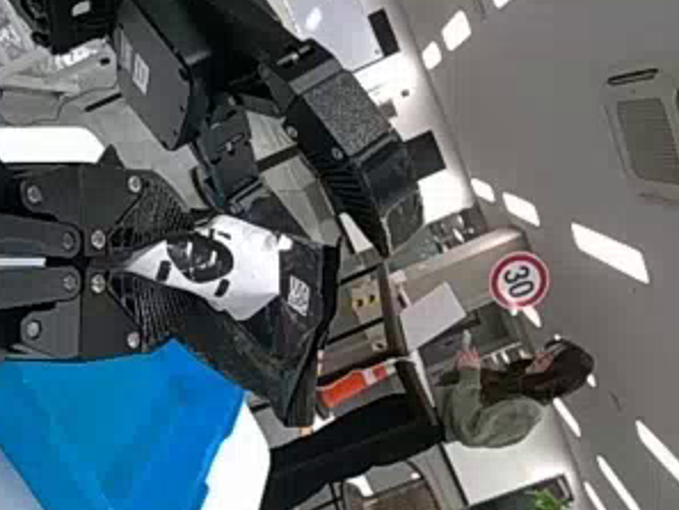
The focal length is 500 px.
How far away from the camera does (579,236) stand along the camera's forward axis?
4.208 m

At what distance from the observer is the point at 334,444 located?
1943mm

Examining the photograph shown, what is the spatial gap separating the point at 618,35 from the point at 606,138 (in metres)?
0.731

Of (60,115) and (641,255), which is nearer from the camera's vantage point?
(60,115)

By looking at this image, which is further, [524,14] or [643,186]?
[524,14]

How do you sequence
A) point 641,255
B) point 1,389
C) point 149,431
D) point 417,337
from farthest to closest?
point 641,255 > point 417,337 > point 149,431 > point 1,389

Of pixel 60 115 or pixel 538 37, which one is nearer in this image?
pixel 60 115

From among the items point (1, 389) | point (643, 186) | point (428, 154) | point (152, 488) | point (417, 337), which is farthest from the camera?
point (428, 154)

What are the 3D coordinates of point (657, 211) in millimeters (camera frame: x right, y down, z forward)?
(1996, -273, 3055)

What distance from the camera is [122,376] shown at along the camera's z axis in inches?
22.12

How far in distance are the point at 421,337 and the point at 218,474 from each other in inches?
47.86

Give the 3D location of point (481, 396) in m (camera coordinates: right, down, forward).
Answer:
(0.553, 0.553, 1.915)

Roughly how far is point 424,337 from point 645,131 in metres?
2.055

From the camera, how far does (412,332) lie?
1832 mm

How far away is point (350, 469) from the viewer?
191.4cm

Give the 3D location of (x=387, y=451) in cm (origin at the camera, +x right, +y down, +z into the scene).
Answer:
(18.4, 75.1, 187.9)

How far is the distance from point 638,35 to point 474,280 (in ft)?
9.960

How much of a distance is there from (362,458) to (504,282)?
2145mm

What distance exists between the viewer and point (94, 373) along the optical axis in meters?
0.521

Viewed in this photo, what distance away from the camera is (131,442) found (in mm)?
531

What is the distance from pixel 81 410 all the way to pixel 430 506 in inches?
90.94

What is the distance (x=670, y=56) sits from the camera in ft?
7.898

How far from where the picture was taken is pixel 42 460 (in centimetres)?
37.5
